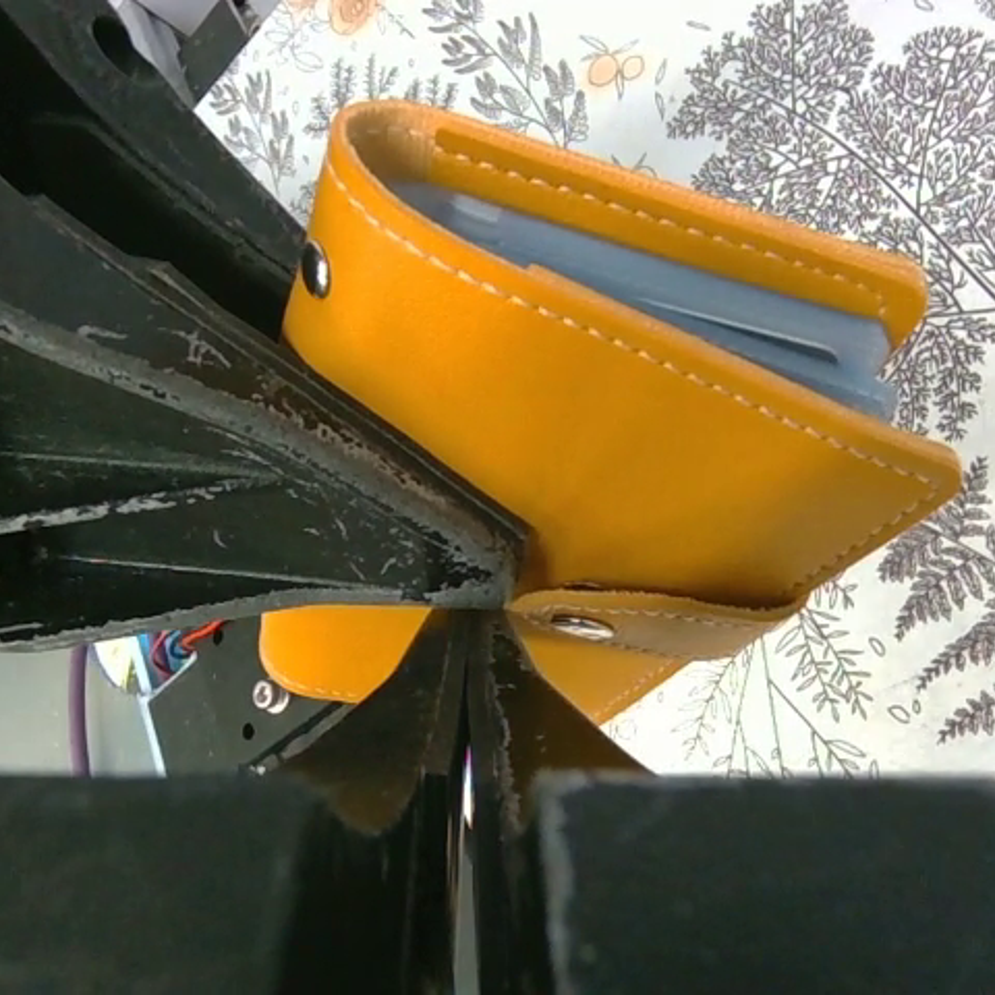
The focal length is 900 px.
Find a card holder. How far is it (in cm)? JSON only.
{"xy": [614, 336], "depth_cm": 9.4}
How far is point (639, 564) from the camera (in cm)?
12.2
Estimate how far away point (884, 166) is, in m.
0.241
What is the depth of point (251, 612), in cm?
13.0
